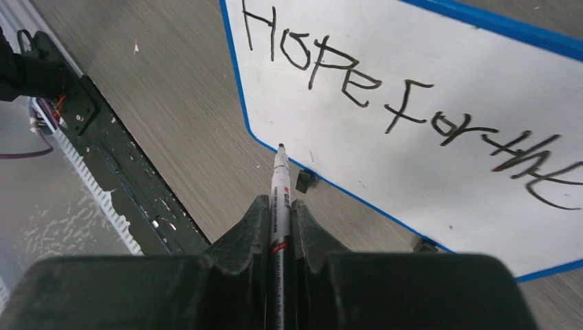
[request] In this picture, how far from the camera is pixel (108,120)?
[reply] Around 475 mm
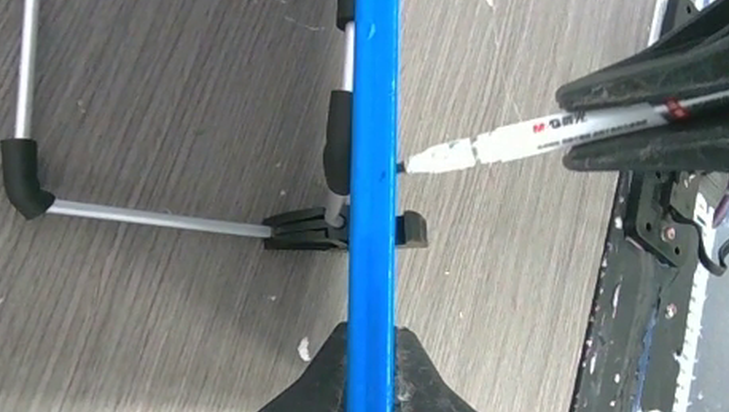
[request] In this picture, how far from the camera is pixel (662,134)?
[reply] Around 181 mm
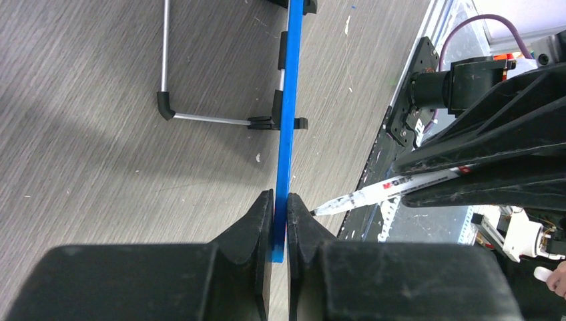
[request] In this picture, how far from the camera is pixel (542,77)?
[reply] Around 132 mm
